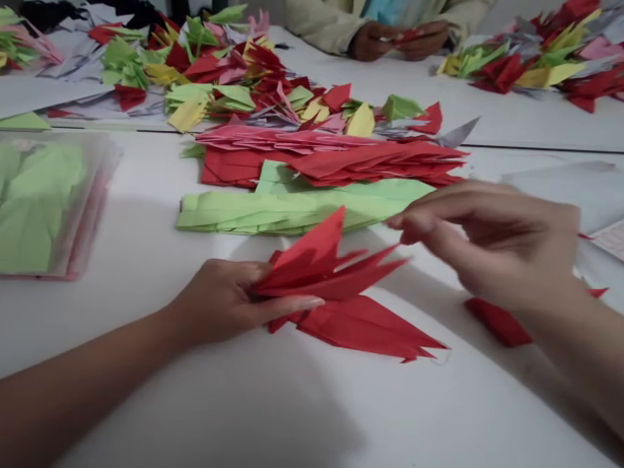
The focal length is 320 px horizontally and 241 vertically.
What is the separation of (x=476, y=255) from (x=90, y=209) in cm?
33.0

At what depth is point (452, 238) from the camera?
193mm

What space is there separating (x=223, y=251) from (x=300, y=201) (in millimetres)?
103

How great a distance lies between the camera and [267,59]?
50.6cm

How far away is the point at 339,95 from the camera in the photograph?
1.680 ft

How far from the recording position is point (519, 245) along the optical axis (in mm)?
199

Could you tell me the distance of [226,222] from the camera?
0.324 metres

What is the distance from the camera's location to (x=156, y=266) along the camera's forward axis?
282 millimetres

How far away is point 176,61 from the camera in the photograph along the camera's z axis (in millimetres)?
496

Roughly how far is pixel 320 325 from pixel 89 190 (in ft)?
0.937

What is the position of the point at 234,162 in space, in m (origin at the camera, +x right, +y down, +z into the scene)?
(-0.091, -0.109, 0.379)

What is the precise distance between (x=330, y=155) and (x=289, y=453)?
1.131ft

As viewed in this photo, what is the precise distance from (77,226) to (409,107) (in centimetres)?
46.1

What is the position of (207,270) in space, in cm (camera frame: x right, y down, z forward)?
(-7.6, 3.5, 22.5)

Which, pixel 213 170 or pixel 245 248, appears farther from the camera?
pixel 213 170

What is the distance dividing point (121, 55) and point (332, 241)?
551mm

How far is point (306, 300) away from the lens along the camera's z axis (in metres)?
0.239

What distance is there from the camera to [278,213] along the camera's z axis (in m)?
0.330

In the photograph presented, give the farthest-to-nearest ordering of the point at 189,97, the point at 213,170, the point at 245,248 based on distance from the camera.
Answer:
the point at 189,97 → the point at 213,170 → the point at 245,248

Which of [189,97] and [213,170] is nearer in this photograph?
[213,170]

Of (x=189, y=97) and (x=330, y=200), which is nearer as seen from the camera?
(x=330, y=200)

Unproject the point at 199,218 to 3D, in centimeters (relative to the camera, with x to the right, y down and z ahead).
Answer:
(-11.7, -2.2, 32.3)

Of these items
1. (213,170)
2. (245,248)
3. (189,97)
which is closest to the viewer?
(245,248)
